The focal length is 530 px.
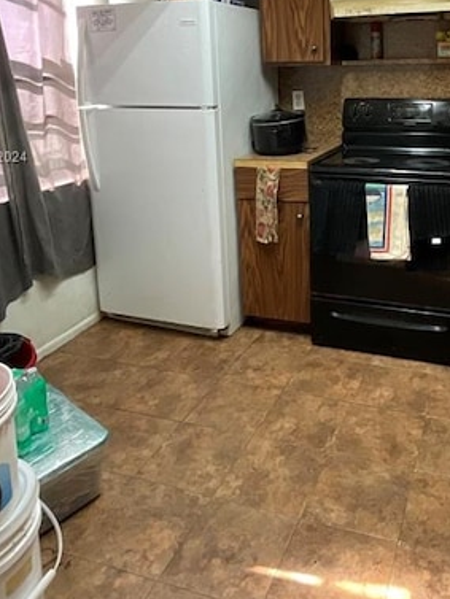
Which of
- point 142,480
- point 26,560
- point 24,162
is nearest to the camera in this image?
point 26,560

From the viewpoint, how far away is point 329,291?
268cm

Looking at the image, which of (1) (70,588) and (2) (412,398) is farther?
(2) (412,398)

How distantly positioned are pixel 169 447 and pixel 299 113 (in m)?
1.72

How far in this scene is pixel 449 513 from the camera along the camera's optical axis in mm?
1824

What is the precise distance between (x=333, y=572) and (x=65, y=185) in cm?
210

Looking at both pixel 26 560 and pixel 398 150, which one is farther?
pixel 398 150

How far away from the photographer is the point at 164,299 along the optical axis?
3016 mm

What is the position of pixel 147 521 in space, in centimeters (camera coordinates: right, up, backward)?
(-21, -66, -201)

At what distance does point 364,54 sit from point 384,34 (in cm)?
16

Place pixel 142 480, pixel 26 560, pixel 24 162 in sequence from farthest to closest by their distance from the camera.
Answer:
1. pixel 24 162
2. pixel 142 480
3. pixel 26 560

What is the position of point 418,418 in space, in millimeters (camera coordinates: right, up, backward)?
(796, -459, -2231)

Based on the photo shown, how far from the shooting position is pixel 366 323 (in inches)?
104

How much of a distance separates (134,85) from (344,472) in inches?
76.6

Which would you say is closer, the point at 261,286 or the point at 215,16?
the point at 215,16

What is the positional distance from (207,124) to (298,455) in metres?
1.47

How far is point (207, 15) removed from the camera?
7.49 feet

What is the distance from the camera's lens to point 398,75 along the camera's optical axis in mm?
2645

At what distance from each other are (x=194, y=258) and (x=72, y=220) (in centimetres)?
67

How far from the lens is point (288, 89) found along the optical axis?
302 centimetres

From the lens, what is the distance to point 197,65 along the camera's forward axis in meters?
2.38

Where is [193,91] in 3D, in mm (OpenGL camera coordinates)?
(-156, 997, -2446)

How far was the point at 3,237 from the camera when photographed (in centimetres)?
265
